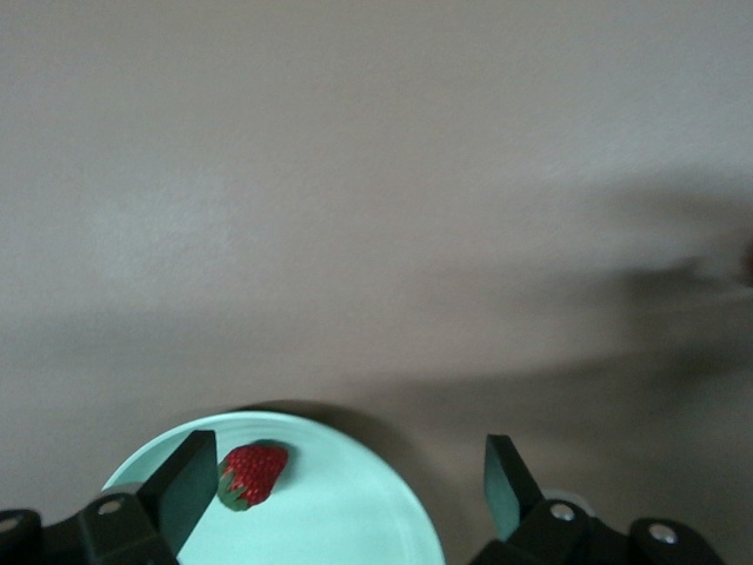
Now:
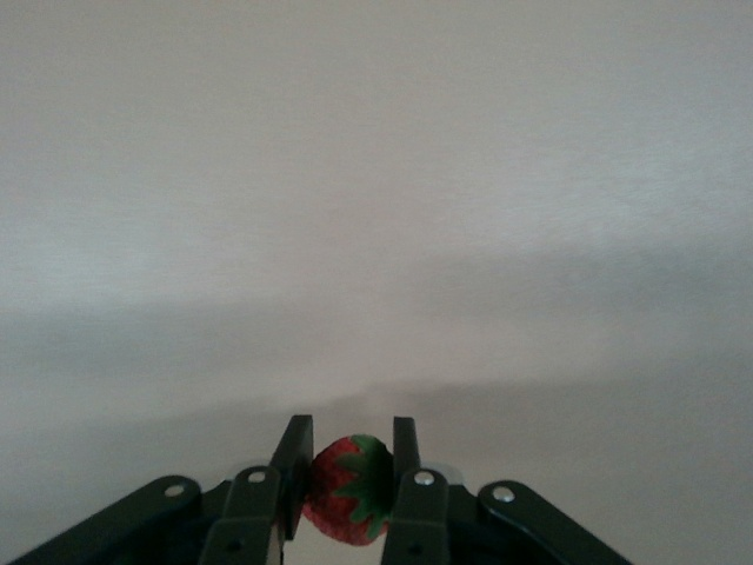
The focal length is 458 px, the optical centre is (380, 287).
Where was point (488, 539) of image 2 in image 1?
on the gripper
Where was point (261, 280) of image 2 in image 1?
[608, 117]
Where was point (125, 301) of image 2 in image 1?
[486, 137]
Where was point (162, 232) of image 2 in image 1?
[522, 75]
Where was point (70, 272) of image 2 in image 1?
[438, 111]
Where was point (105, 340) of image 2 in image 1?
[467, 172]
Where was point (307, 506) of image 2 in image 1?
on the gripper
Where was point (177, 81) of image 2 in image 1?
out of view
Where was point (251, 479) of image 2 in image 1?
on the gripper
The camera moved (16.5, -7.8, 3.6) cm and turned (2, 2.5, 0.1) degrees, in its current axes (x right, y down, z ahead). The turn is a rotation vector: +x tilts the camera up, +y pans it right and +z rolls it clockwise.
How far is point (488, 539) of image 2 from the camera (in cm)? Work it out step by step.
In image 1: it moves with the camera, so can't triangulate
Estimated depth: about 10.5 cm
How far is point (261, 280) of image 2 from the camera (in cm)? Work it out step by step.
In image 1: (608, 117)
Lens distortion: small
Corrected for the turn = (608, 117) rotated by (-2, -2.5, -0.1) degrees = (581, 138)
Disparity in x = 581 - 261 = 320 px
Pixels from centre = 581 - 380 = 201 px
Depth = (focal length * move right - pixels from centre * move ahead) / disparity = (458 * 16.5 - 201 * 3.6) / 320 = (7557 - 723.6) / 320 = 6833.4 / 320 = 21.4 cm
